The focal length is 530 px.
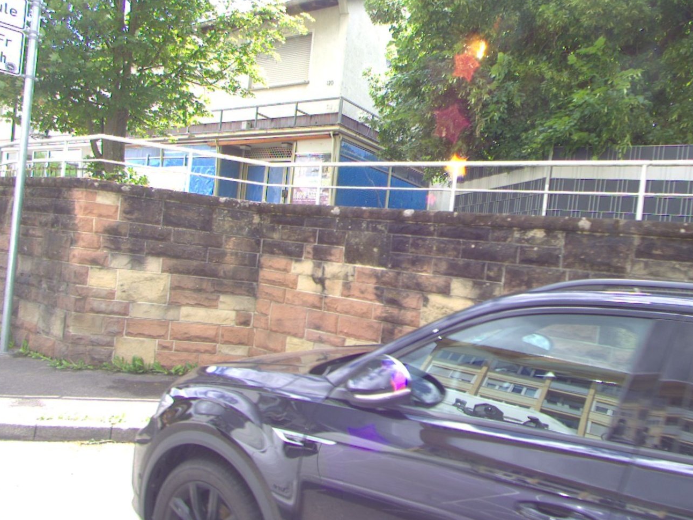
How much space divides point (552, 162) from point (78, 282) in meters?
4.70

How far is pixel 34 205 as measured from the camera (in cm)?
620

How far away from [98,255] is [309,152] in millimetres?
9181

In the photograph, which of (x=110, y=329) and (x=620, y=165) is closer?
(x=620, y=165)

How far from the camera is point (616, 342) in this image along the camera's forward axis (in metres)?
1.52

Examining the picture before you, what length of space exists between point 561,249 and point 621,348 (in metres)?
2.59

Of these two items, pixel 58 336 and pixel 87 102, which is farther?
pixel 87 102

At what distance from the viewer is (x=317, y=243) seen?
5410 millimetres

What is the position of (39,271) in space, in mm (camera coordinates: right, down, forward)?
(-3216, 126, 6029)

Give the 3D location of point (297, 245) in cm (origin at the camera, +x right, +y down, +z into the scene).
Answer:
(-49, -14, 555)

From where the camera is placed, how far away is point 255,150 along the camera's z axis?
55.3ft

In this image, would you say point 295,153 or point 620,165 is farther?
point 295,153

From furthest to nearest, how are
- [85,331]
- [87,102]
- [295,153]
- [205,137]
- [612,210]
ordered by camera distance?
[205,137] > [295,153] > [87,102] > [612,210] > [85,331]

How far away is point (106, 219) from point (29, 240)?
45.2 inches

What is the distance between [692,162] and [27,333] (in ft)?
21.7

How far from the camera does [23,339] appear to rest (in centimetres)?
617

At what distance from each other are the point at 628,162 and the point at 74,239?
5.30 m

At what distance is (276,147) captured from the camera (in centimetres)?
1605

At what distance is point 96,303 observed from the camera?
568 cm

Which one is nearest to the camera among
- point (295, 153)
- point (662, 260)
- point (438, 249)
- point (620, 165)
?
point (662, 260)

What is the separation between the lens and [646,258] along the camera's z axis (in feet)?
11.8

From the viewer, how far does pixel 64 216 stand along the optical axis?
5.87 meters

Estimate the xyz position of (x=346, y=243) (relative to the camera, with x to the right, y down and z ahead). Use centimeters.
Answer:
(1, -15, 520)
